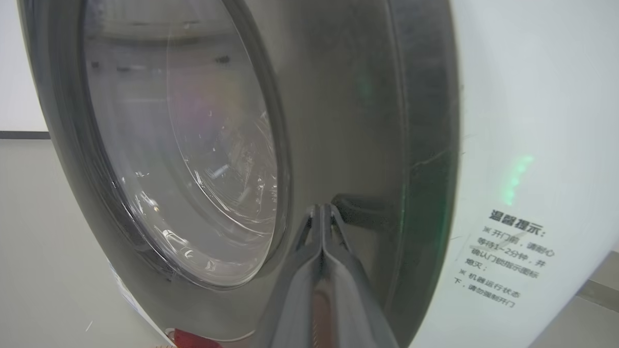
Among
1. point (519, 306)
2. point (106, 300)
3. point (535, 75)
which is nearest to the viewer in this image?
point (535, 75)

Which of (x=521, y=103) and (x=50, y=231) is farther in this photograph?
(x=50, y=231)

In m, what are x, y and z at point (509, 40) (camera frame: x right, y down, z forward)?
(0.070, -0.047, 0.084)

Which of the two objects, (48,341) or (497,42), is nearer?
(497,42)

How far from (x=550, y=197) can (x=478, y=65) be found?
0.057m

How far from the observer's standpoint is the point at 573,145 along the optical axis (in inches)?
3.21

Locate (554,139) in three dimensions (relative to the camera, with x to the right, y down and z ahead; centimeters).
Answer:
(8.6, -1.2, 8.4)

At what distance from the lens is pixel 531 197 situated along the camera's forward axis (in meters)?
0.092

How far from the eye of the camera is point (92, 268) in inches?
24.80

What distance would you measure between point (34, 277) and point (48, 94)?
0.606m

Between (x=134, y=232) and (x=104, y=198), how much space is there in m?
0.055

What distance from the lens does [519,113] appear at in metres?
0.088

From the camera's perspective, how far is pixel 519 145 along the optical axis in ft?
0.299

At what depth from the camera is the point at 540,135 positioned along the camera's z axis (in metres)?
0.086

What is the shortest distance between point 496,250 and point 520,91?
2.67 inches

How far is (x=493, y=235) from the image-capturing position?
10.8 cm

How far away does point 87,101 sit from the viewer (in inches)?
10.80
